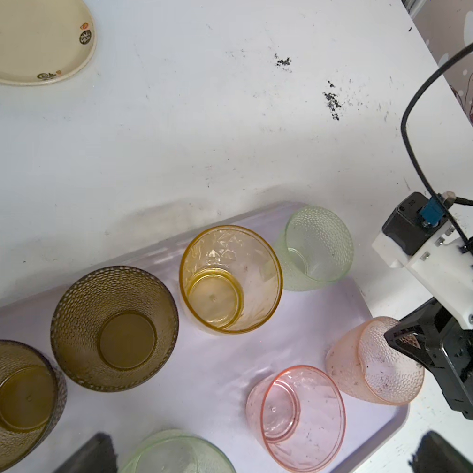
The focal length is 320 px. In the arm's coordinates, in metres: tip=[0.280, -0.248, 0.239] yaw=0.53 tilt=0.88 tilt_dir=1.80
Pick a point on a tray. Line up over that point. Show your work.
Tray: pixel (192, 397)
Where the gripper would land: (184, 411)
Gap right in the image ~ 0.007 m
Gap up in the image ~ 0.012 m
Image right, in the arm's axes = (cos(yaw), sin(yaw)) = (cos(0.53), sin(0.53)) = (0.863, 0.506)
Image up, in the arm's axes = (-sin(yaw), cos(yaw)) = (-0.506, 0.863)
Move = gap right * image right + gap up * image up = 0.007 * (0.863, 0.506) + 0.012 * (-0.506, 0.863) = (0.000, 0.014) m
Goal = tip + move = (0.280, -0.248) + (0.000, 0.014) = (0.280, -0.234) m
Length of the move = sqrt(0.000**2 + 0.014**2) = 0.014 m
Already lined up (within 0.02 m)? 0.014 < 0.02, so yes
